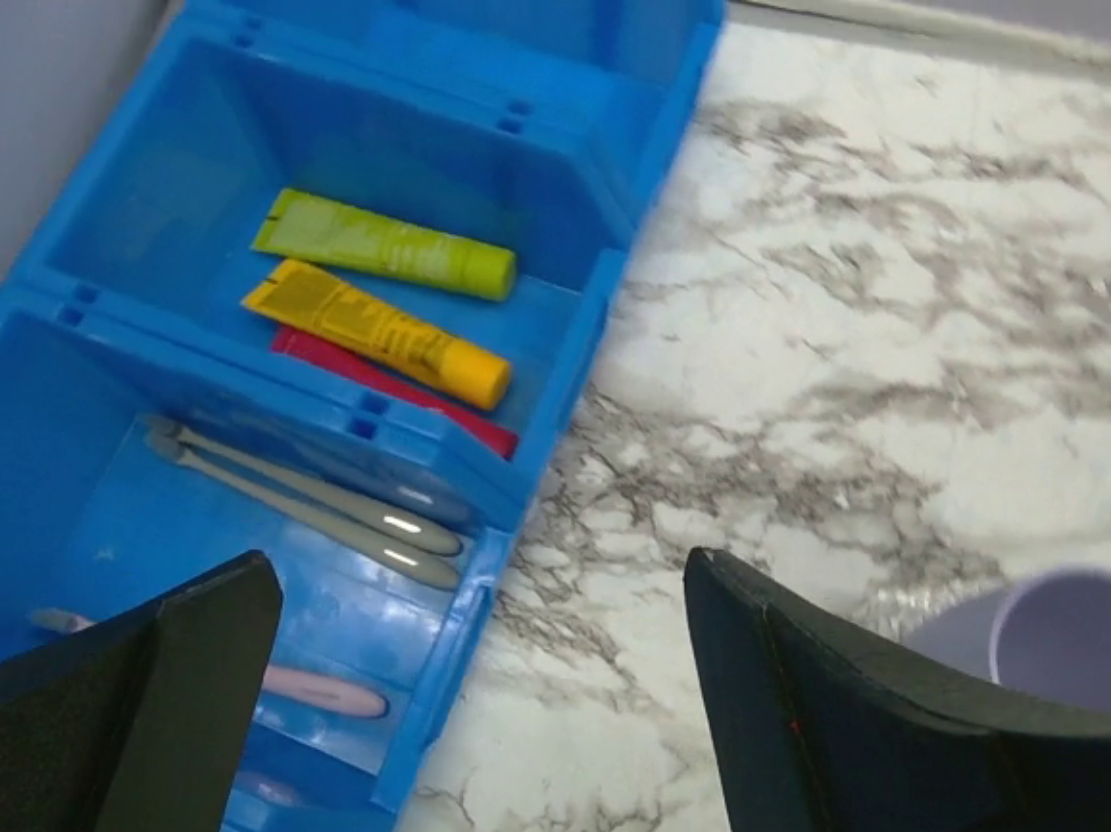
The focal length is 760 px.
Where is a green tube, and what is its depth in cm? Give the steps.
Location: (310, 229)
Opposite edges: (381, 275), (393, 219)
Span in pixels = √((393 − 381)² + (275 − 219)²) = 57 px
Actual span ≈ 3.2 cm
Depth = focal length × actual span ÷ span in pixels = 760 × 3.2 ÷ 57 = 42.7 cm
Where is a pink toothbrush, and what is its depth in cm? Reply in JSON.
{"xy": [341, 696], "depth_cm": 36.1}
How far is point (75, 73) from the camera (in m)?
0.456
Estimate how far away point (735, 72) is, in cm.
47.2
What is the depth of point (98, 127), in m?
0.484
